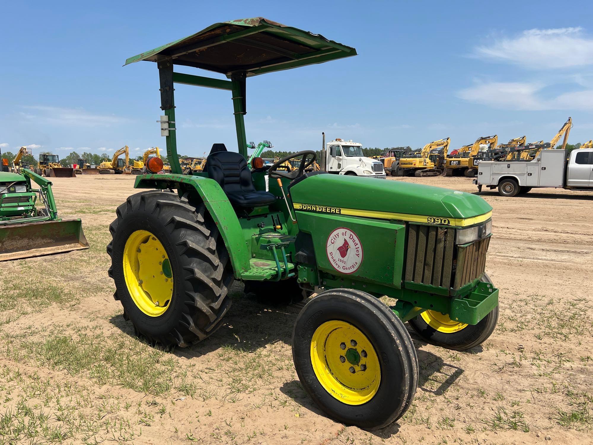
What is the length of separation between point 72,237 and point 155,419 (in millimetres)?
5907

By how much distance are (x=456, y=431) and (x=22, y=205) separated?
8945 millimetres

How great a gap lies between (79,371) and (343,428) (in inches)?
81.1

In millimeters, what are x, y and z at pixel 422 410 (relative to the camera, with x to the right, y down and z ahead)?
(834, 1246, 2859)

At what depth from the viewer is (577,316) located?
4.40 m

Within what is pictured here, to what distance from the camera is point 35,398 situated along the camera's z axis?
2.94 m

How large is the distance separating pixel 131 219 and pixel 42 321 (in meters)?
1.60

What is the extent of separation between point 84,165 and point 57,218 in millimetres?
40521

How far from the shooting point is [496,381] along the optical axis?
10.6 ft

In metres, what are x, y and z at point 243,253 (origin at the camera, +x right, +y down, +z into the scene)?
(-0.43, 0.25, 3.52)

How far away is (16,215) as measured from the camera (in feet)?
28.8

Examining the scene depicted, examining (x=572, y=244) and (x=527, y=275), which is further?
(x=572, y=244)

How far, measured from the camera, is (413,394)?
2.48 metres

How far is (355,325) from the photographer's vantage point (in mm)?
2645

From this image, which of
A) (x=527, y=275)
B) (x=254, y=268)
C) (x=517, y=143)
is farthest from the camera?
(x=517, y=143)

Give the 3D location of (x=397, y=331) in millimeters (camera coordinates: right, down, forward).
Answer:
(590, 635, 2516)

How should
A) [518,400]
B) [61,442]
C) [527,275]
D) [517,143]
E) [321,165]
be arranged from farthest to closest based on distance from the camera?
[517,143]
[321,165]
[527,275]
[518,400]
[61,442]

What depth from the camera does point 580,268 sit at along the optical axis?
20.9 feet

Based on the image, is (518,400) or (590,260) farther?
(590,260)

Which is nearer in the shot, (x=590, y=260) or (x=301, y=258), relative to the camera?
(x=301, y=258)

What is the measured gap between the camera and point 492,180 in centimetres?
1662

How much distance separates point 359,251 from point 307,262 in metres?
0.51

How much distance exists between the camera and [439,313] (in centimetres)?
372
